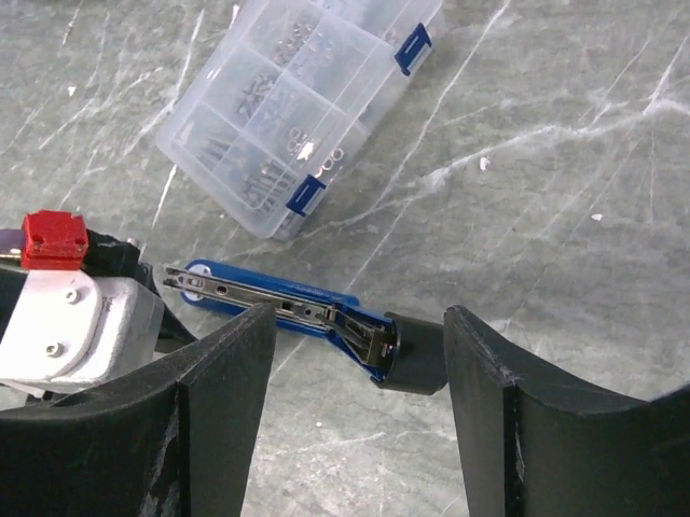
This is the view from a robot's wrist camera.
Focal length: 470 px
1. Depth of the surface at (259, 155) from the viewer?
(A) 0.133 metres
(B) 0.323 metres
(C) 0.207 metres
B
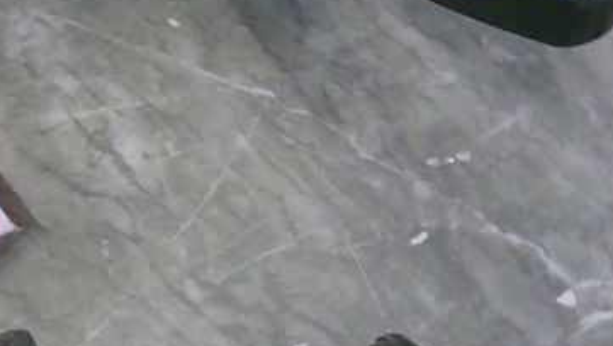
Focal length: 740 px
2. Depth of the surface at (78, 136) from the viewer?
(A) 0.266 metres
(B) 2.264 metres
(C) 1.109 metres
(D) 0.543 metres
A
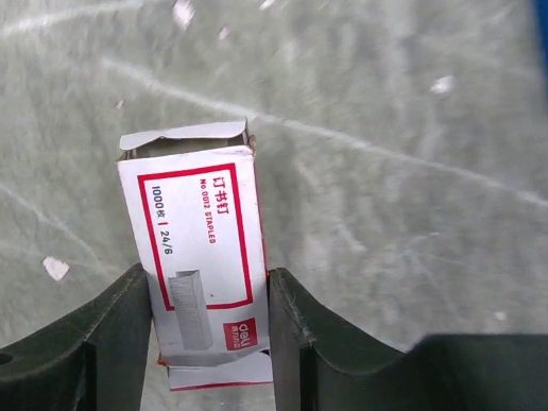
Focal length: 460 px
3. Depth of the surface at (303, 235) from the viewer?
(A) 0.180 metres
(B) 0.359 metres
A
